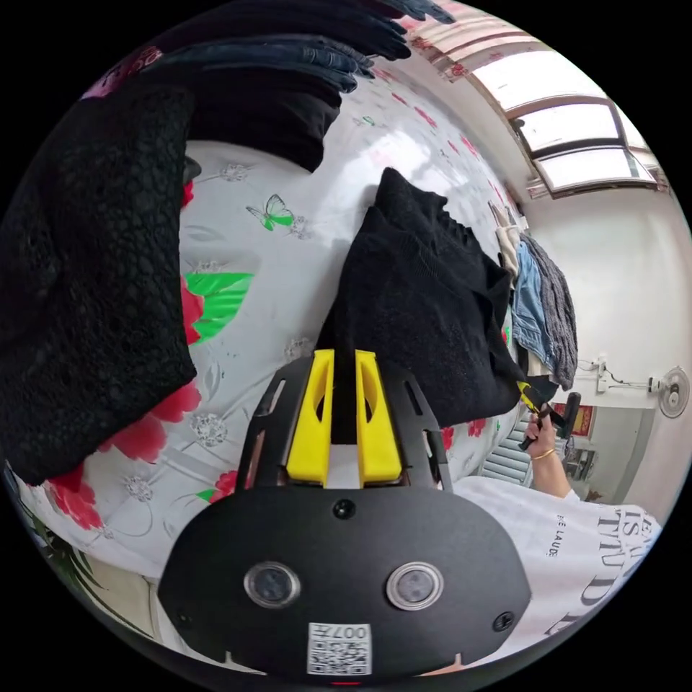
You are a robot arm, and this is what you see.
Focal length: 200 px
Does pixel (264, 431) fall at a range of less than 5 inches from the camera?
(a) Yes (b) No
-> a
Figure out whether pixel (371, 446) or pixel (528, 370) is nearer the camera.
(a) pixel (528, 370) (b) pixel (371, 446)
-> b
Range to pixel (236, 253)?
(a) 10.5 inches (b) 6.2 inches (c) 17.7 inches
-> b
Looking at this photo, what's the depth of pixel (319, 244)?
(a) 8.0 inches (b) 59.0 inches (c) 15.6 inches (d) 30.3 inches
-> a
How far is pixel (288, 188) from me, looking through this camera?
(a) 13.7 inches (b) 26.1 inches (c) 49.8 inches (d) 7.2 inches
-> d
